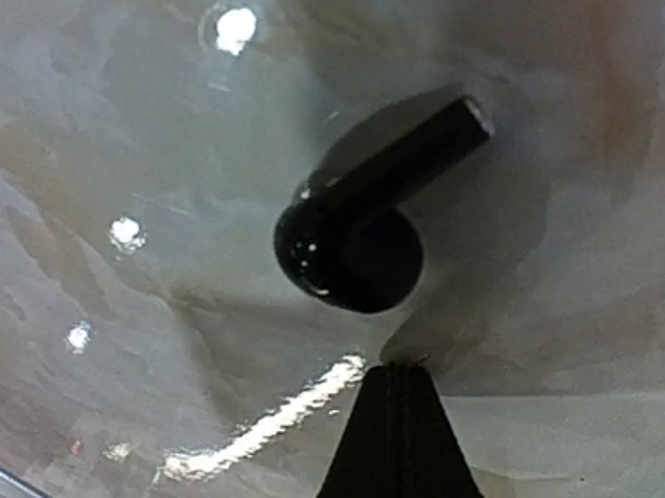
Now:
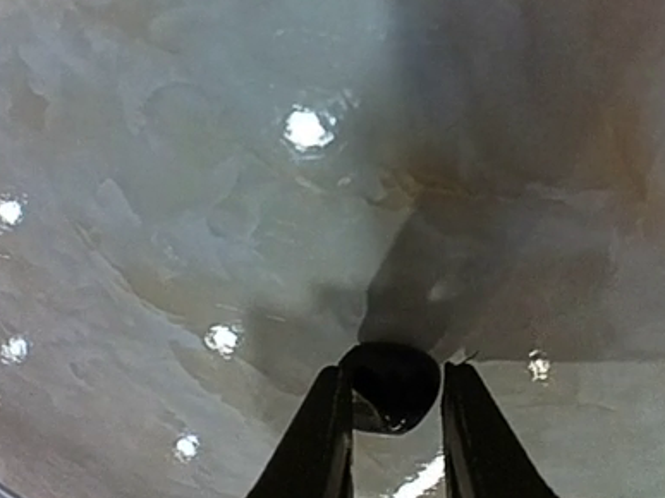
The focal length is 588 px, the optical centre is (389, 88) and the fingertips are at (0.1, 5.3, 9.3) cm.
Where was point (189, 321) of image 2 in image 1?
[25, 183]
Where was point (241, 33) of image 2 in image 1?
out of view
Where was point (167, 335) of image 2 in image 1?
[2, 199]
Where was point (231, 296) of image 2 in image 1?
[73, 154]
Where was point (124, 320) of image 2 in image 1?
out of view
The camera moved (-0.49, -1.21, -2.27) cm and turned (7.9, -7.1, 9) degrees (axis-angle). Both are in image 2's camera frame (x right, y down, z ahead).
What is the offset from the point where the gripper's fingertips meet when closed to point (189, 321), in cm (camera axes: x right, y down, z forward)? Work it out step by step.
In image 1: (25, 183)
Lens distortion: too large to triangulate
Estimated depth ≈ 11.2 cm
Right of the camera ≈ -4.2 cm
Down from the camera ≈ 4.9 cm
Offset = (right, down, depth) - fingertips = (-4.2, 4.9, 11.2) - (0.1, 5.3, 9.3) = (-4.3, -0.4, 1.9) cm
Between the fingers? no
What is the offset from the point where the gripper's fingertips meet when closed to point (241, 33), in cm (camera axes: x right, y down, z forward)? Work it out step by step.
In image 1: out of view, so can't triangulate
Estimated depth ≈ 8.5 cm
Right of the camera = (x - centre x) · depth / focal length = (241 - 389) · 8.5 / 588 = -2.1 cm
Down from the camera = (y - centre y) · depth / focal length = (33 - 88) · 8.5 / 588 = -0.8 cm
Offset = (right, down, depth) - fingertips = (-2.1, -0.8, 8.5) - (0.1, 5.3, 9.3) = (-2.2, -6.1, -0.8) cm
Between the fingers? no
